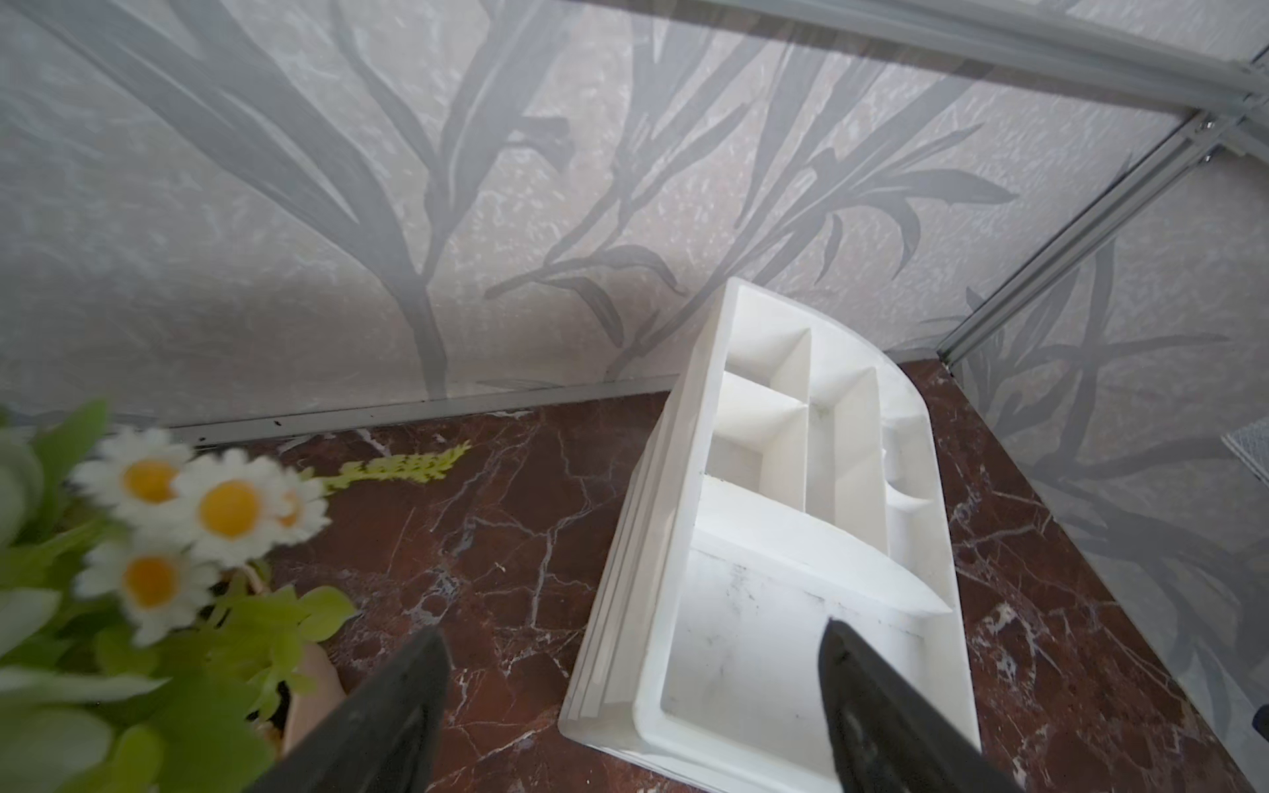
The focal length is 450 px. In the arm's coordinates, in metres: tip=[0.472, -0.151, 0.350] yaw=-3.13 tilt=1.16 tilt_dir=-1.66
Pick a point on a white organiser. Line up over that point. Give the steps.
White organiser: pixel (782, 524)
Going straight down, the gripper lands at: (538, 739)
Gap right in the image ~ 0.095 m
Gap up in the image ~ 0.069 m
Image right, in the arm's axes = (cos(yaw), sin(yaw)) = (cos(-3.13), sin(-3.13)) = (-1.000, -0.012)
Image up, in the arm's axes = (-sin(yaw), cos(yaw)) = (0.012, -1.000)
Move = gap right * image right + gap up * image up = 0.095 * (-1.000, -0.012) + 0.069 * (0.012, -1.000) = (-0.094, -0.070) m
Goal = tip + move = (0.472, -0.151) + (-0.094, -0.070) = (0.378, -0.221) m
Distance to move = sqrt((-0.094)**2 + (-0.070)**2) = 0.117 m
Lined up to begin with (within 0.02 m)? 0.117 >= 0.02, so no
